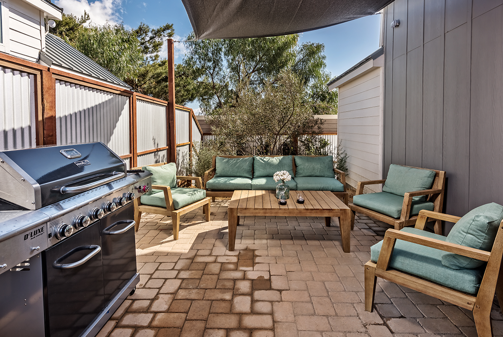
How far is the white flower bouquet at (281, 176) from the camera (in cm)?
399.6
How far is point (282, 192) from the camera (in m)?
3.825
